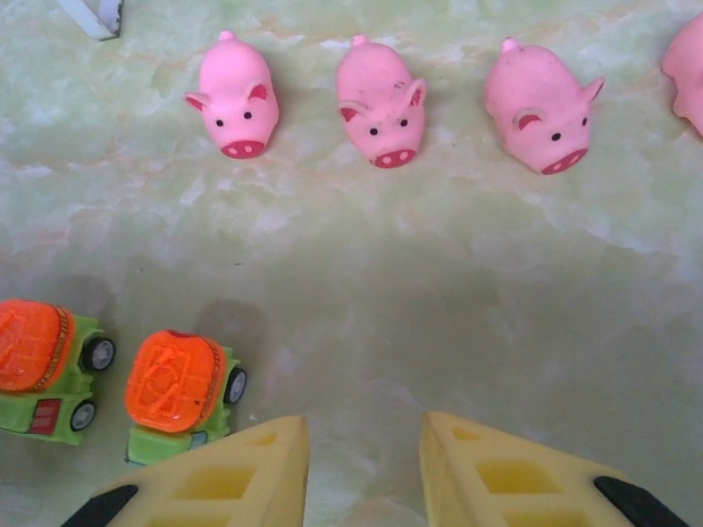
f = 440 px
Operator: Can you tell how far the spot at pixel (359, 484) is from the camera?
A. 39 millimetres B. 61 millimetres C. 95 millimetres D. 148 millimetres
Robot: D. 148 millimetres
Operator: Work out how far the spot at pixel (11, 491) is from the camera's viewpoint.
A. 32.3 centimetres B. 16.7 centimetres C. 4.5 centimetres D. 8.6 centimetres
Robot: B. 16.7 centimetres
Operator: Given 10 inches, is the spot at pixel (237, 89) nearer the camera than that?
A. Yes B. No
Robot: A. Yes
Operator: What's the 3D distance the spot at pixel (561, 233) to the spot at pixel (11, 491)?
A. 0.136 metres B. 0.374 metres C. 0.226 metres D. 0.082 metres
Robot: C. 0.226 metres
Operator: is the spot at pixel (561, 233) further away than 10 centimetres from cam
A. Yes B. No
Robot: A. Yes
